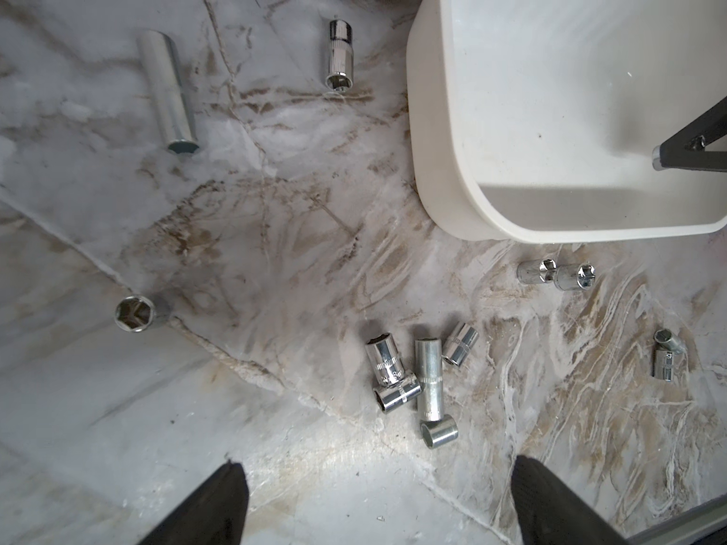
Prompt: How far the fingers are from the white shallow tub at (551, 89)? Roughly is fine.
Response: 28 centimeters

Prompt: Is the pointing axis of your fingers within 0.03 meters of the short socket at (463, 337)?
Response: nope

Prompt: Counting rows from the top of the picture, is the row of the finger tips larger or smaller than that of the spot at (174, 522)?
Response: smaller

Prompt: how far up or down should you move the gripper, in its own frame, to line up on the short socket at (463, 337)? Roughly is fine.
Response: down 3 centimeters

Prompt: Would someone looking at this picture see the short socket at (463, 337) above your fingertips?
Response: yep

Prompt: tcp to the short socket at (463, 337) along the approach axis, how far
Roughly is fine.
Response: 11 centimeters

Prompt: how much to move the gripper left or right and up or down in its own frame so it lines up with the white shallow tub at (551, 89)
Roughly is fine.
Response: right 13 centimeters / up 11 centimeters

